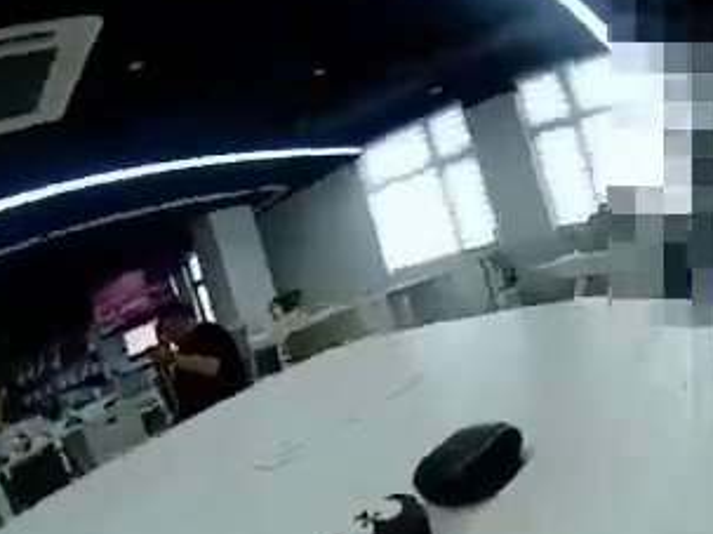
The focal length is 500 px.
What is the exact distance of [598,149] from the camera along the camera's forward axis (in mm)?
4146

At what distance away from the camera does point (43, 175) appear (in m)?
3.192

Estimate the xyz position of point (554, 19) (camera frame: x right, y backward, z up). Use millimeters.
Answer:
(1447, -3490, 2139)

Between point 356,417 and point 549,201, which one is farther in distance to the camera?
point 549,201

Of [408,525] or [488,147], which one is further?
[488,147]

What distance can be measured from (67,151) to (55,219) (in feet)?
4.989

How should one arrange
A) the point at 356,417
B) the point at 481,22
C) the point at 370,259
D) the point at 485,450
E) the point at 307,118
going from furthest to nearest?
the point at 370,259 → the point at 307,118 → the point at 481,22 → the point at 356,417 → the point at 485,450

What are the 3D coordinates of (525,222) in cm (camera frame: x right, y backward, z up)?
(160.2, -462.4, 48.5)

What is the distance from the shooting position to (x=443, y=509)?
288 millimetres

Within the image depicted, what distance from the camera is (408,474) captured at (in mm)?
365

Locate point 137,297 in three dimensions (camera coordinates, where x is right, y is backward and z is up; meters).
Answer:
(-1.447, -3.073, -0.118)

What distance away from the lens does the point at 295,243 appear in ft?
21.130

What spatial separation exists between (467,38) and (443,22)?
0.385m

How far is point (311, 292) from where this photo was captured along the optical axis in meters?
6.358

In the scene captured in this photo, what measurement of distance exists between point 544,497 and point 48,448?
135.07 inches

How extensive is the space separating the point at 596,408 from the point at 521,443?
0.094m

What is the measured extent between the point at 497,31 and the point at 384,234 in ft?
8.794

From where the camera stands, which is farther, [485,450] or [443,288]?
[443,288]

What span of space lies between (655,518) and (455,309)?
15.596ft

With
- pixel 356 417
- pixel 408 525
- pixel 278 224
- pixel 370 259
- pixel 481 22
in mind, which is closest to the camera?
pixel 408 525

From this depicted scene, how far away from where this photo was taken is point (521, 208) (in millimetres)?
4648

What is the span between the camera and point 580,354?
0.544 m

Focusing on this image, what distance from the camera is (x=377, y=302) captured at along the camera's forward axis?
14.374 feet
